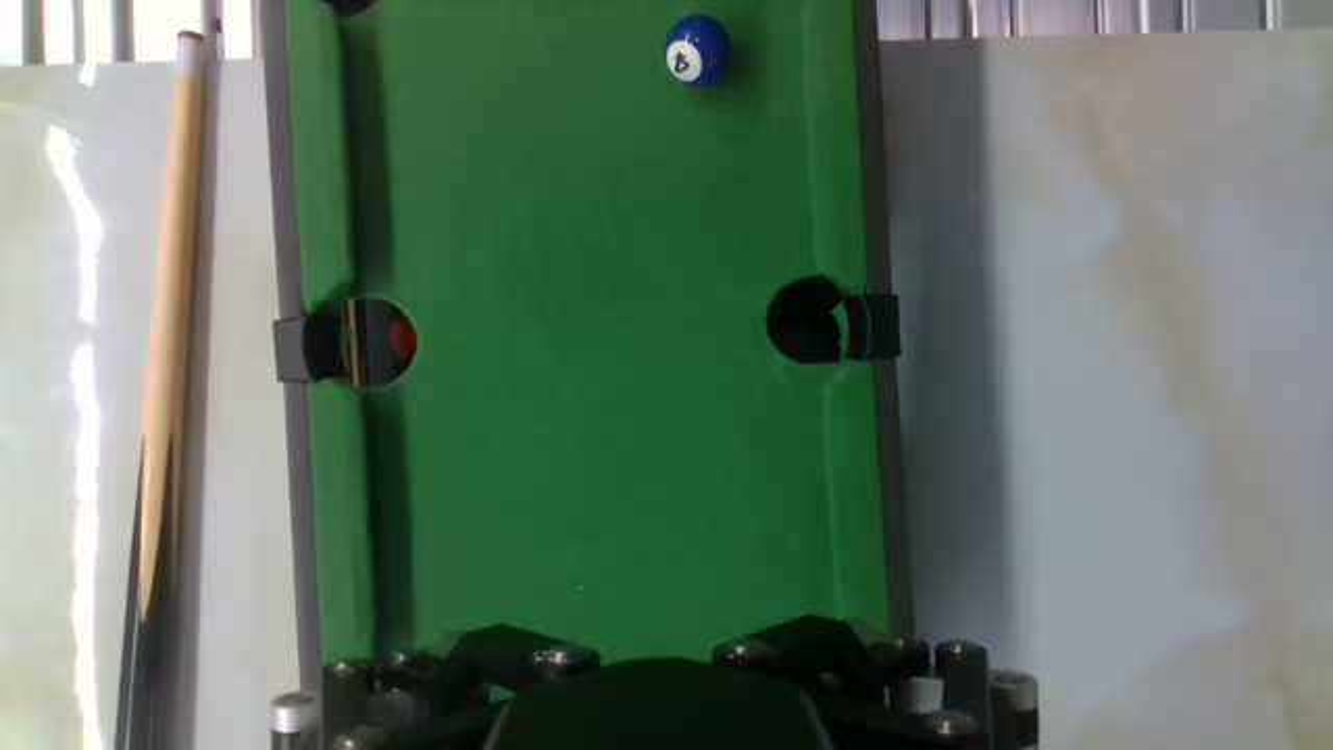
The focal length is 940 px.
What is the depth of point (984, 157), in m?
0.430
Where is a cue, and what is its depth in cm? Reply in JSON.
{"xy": [146, 659], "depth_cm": 41.3}
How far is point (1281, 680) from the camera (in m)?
0.431
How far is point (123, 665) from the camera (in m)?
0.414
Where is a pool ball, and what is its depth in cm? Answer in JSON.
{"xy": [696, 42], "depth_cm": 34.9}
